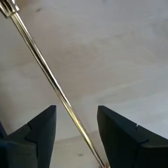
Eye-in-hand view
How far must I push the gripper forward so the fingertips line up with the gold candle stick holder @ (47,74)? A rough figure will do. Looking down the gripper's axis, the fingertips are behind the gold candle stick holder @ (47,74) by 4 cm.
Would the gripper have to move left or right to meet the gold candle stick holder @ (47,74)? The gold candle stick holder @ (47,74) is positioned to the gripper's left.
